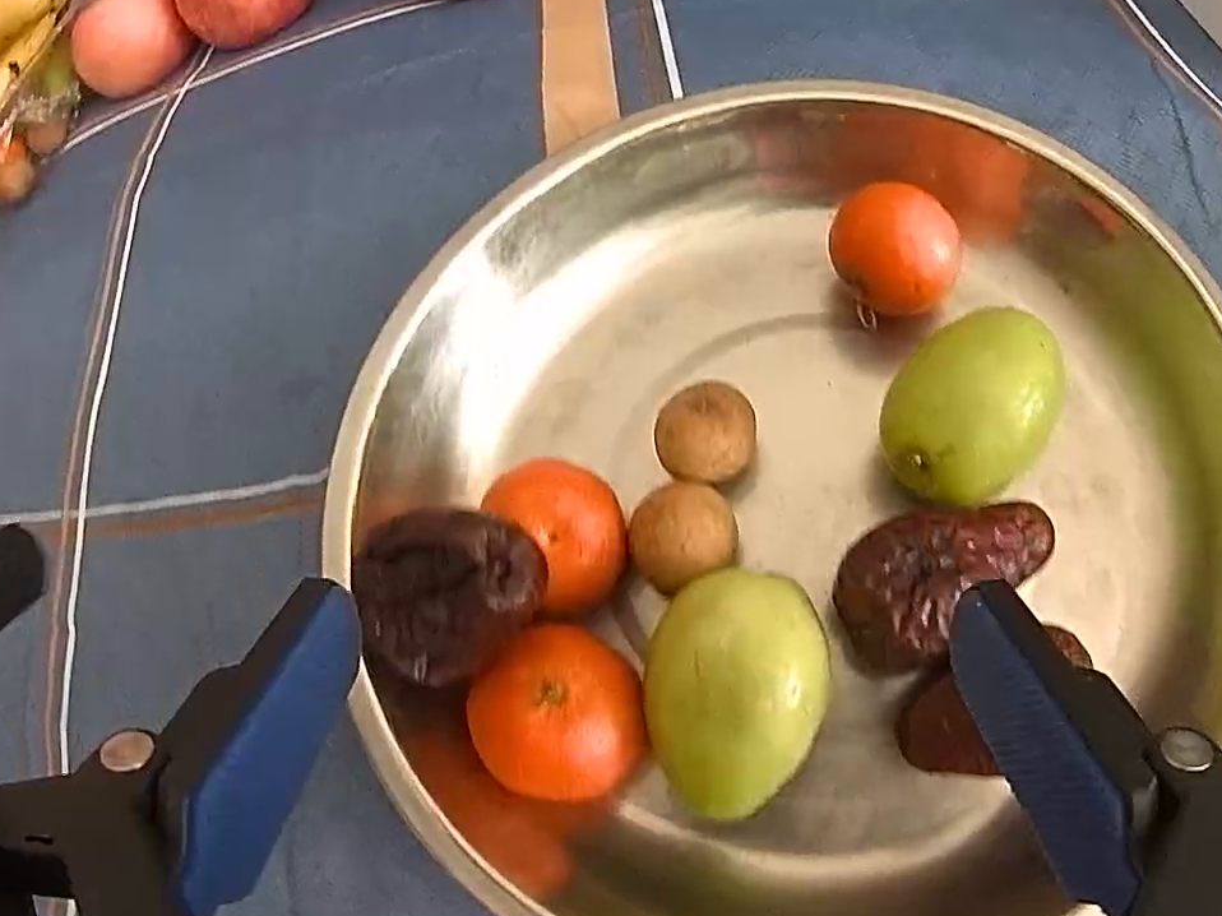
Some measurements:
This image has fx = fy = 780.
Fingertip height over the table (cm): 5.6
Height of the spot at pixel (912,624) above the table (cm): 2.7
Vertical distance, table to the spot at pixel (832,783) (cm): 0.0
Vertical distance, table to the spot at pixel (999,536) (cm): 1.8
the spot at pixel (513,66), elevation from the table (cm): 0.0
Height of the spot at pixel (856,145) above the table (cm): 1.5
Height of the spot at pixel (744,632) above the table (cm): 3.3
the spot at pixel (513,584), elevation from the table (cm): 5.4
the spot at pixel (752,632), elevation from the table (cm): 3.2
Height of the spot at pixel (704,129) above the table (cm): 2.3
